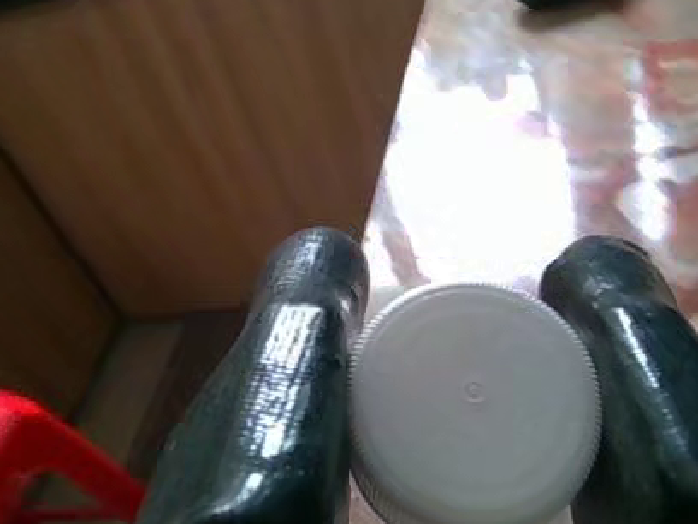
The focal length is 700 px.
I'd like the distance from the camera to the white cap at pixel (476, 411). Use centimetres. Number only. 7.5
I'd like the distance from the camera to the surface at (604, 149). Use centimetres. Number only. 35.4
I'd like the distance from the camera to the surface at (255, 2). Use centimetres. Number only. 99.7
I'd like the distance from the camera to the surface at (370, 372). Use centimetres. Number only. 7.8
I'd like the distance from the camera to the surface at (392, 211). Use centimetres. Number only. 36.4
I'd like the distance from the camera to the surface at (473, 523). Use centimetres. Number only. 7.2
